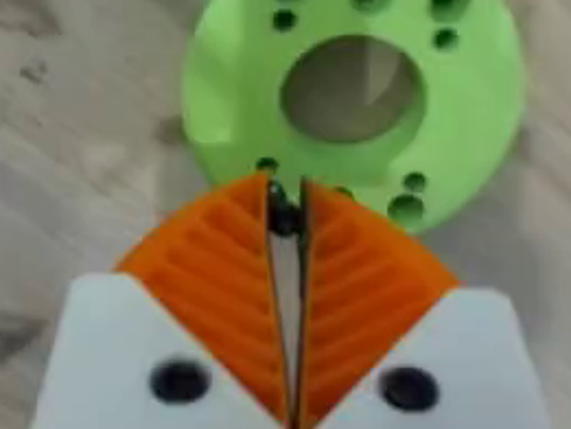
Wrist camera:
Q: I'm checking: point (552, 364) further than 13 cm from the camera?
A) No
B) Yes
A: B) Yes
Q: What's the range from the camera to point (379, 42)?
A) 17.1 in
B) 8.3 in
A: B) 8.3 in
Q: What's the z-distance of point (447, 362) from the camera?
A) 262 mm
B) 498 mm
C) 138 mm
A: C) 138 mm
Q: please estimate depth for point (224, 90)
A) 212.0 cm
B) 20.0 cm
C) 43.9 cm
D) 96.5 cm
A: B) 20.0 cm
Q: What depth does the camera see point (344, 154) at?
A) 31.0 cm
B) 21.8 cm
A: B) 21.8 cm
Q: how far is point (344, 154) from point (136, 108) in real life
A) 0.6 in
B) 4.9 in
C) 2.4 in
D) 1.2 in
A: C) 2.4 in
